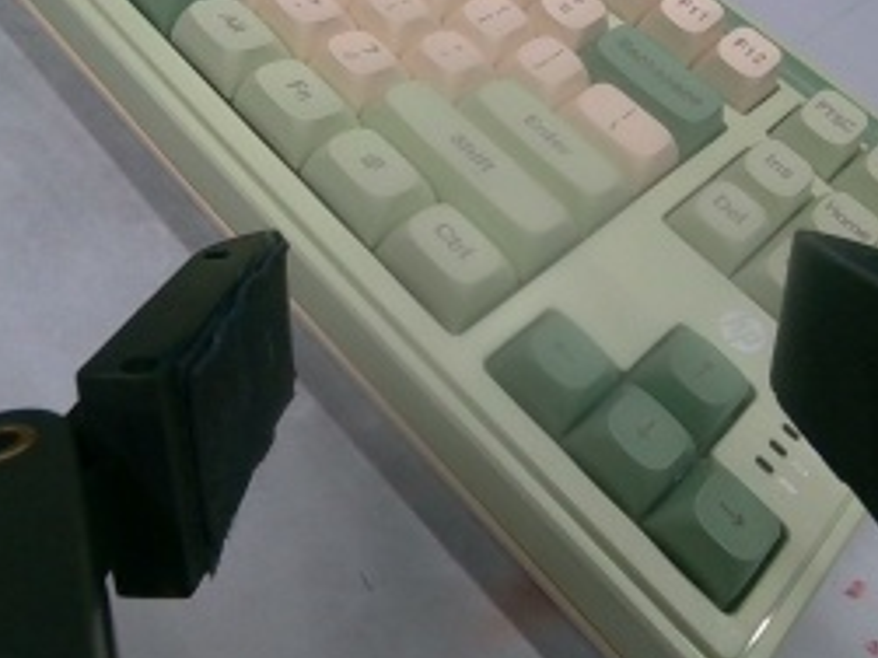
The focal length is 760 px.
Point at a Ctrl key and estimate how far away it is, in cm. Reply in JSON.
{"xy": [442, 257], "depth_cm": 14.1}
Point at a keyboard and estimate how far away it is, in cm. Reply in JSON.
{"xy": [435, 82], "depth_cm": 17.1}
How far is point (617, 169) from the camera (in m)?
0.165
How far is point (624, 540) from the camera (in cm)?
12.4
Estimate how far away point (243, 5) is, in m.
0.175
